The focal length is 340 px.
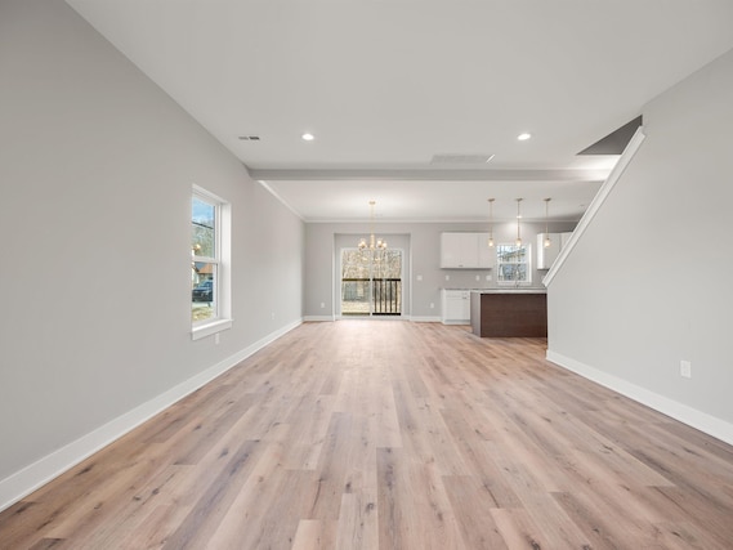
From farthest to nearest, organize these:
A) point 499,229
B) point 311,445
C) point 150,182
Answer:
point 499,229
point 150,182
point 311,445

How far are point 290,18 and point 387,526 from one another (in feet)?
8.83

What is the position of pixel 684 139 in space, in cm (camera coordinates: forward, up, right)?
(261, 103, 243)

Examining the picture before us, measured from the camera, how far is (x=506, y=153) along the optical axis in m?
4.14

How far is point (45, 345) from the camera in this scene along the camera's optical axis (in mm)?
1720

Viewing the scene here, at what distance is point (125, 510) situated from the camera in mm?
1521

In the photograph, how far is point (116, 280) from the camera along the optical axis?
223 cm

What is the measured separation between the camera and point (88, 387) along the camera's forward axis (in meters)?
1.99

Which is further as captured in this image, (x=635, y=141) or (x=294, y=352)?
(x=294, y=352)

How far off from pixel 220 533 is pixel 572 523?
1.50 m

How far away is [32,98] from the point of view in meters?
1.64

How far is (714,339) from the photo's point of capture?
7.74ft

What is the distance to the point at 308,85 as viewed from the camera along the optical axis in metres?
2.66

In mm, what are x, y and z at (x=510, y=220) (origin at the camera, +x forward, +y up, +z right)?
(8498, 1352, 3604)

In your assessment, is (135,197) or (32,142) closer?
(32,142)

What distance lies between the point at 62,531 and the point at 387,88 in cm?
322

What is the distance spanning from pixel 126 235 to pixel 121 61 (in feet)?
3.86

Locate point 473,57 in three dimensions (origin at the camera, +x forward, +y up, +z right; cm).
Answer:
(233, 150, 73)

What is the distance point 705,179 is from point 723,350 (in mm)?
1196

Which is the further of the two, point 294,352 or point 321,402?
point 294,352

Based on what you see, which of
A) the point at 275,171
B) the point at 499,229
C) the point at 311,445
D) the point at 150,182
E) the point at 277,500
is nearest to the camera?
the point at 277,500

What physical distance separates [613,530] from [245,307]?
416cm

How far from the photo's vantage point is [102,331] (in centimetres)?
210
